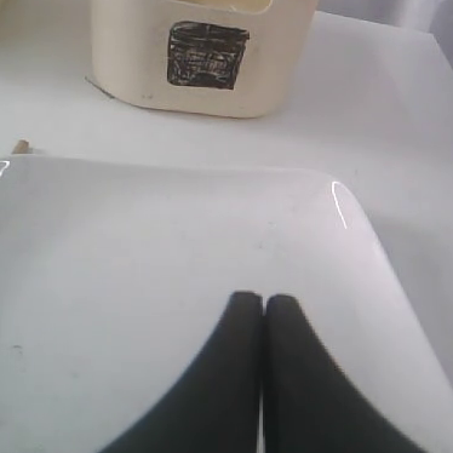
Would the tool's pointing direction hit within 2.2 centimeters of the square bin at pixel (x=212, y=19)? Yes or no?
no

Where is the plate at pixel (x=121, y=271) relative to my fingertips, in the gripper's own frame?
left: 7.8 centimeters; down: 9.7 centimeters; forward: 19.7 centimeters

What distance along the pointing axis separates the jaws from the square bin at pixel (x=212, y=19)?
33.1 centimeters

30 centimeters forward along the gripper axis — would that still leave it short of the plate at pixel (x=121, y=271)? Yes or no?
no

